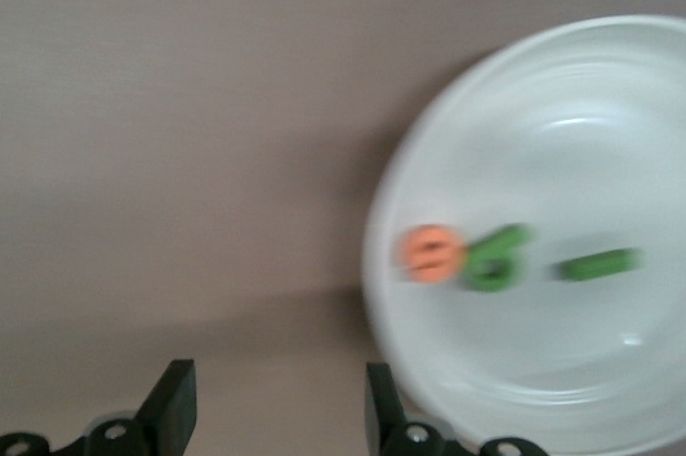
How far do the fingertips need to slide left or right to match up with the plate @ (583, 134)? Reply in plain English.
The TCP must translate sideways to align with the plate, by 12.8cm to the right.
Is the plate still farther away than 3cm along the line the tool tip is pointing?
yes
